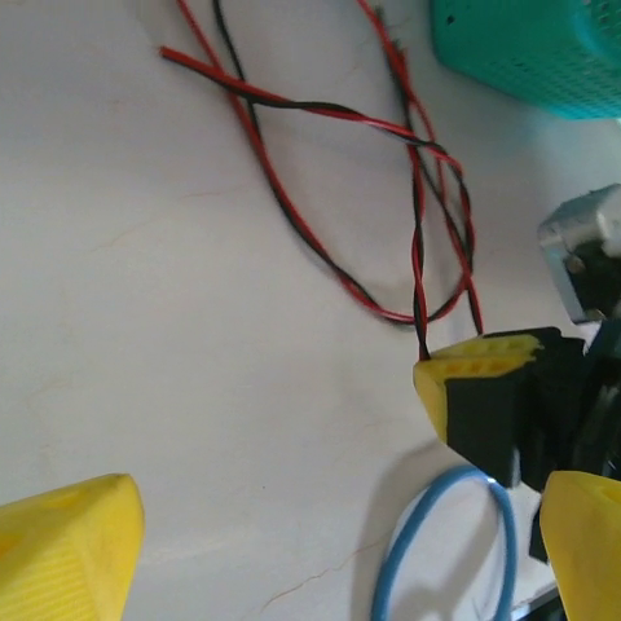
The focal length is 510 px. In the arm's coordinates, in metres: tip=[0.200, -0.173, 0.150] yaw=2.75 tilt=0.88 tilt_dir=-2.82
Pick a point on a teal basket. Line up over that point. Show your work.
Teal basket: at (584, 58)
Where the gripper would land: (102, 425)
Offset right in the picture: about 0.214 m
Offset up in the picture: about 0.185 m
Picture right, in the arm's axes = (cos(yaw), sin(yaw)) = (cos(2.75), sin(2.75)) = (-0.924, 0.382)
Picture up, in the arm's axes = (-sin(yaw), cos(yaw)) = (-0.382, -0.924)
Move = offset right * picture right + offset up * picture up = 0.214 * (-0.924, 0.382) + 0.185 * (-0.382, -0.924) = (-0.268, -0.089) m
Target = tip + move = (0.200, -0.173) + (-0.268, -0.089) = (-0.068, -0.262) m
Length of the move = sqrt((-0.268)^2 + (-0.089)^2) = 0.282 m
Lined up already (within 0.02 m)? 0.282 >= 0.02, so no
